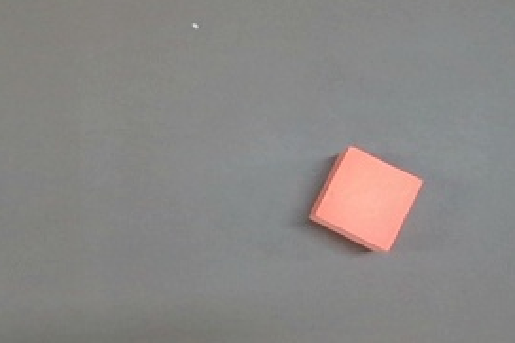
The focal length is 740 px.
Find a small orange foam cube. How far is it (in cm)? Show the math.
Pixel: (364, 201)
Opposite edges: (326, 180), (404, 219)
Size in pixels = sqrt((404 - 326)**2 + (219 - 180)**2) = 87 px
Real size ~ 6.5 cm
Distance = focal length * real size / size in pixels = 740 * 6.5 / 87 = 55.3 cm
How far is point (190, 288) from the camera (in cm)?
61.4
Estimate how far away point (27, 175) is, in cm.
61.2
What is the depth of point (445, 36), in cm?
60.4
